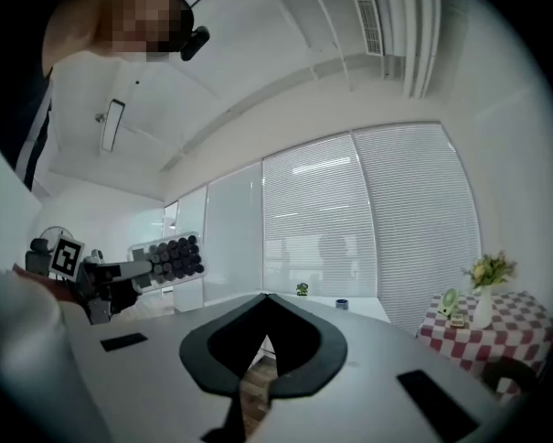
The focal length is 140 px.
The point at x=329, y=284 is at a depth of 1.0 m.
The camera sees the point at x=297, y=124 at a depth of 1.3 m.
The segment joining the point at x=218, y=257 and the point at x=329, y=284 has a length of 1.3 m.
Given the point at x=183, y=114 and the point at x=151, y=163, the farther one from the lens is the point at x=151, y=163.
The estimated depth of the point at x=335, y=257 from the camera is 1.1 m.
